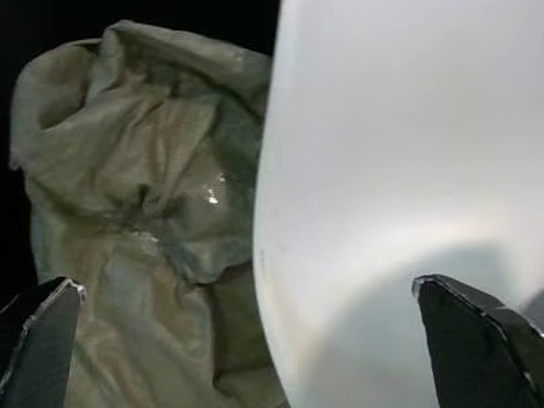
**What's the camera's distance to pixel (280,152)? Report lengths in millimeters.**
539mm

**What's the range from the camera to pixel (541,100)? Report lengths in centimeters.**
60.8cm

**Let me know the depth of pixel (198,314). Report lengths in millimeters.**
655mm

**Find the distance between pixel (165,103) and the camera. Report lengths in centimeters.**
60.4cm

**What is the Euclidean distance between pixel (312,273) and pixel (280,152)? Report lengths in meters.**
0.136m

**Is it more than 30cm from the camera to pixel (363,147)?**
yes

